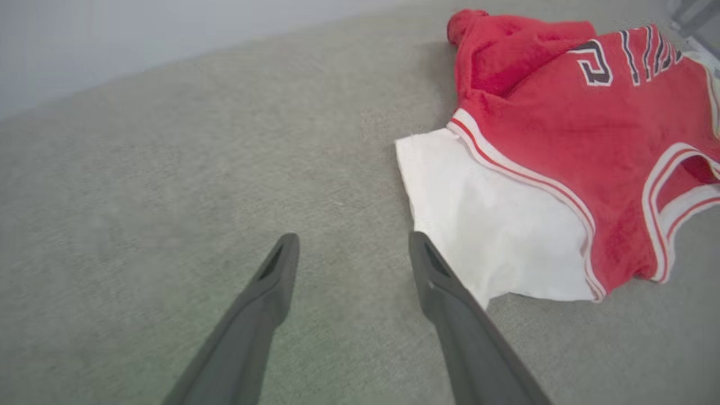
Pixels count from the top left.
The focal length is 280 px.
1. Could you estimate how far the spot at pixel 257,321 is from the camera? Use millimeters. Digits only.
68
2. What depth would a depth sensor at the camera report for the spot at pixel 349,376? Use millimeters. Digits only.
147
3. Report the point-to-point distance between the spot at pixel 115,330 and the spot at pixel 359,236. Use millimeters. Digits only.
144
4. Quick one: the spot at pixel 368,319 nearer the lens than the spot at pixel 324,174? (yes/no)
Yes
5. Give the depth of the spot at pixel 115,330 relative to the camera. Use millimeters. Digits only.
142
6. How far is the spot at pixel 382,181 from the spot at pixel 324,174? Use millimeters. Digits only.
41
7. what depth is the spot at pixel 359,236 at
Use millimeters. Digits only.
176
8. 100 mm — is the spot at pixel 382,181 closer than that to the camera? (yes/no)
No
